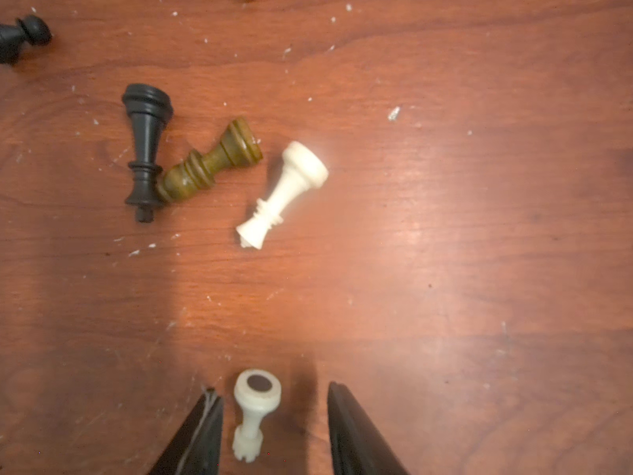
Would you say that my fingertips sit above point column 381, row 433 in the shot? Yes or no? yes
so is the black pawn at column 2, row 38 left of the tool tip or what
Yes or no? yes
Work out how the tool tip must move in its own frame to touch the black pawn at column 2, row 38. left: 11.1 centimetres, up: 10.8 centimetres, forward: 6.8 centimetres
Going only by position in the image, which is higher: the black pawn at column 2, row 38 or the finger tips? the black pawn at column 2, row 38
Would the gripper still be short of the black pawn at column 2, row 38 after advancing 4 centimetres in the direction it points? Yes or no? yes
